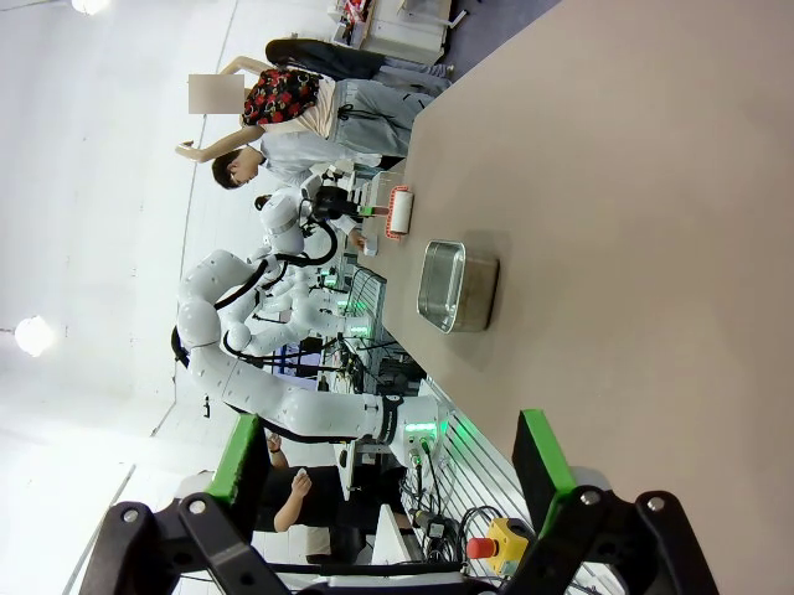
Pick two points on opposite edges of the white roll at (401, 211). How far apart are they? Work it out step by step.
True span: about 10.1 cm
Edge pixels: (399, 231), (404, 191)
Span in pixels = sqrt((404 - 399)^2 + (231 - 191)^2) = 40 px
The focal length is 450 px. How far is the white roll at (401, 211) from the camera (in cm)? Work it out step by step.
Depth = focal length * true span / span in pixels = 450 * 10.1 / 40 = 113.6 cm
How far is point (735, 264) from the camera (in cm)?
24.6
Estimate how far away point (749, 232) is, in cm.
23.4
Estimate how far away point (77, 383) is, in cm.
407.6
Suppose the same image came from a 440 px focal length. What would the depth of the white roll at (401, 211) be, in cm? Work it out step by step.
Depth = focal length * true span / span in pixels = 440 * 10.1 / 40 = 111.1 cm
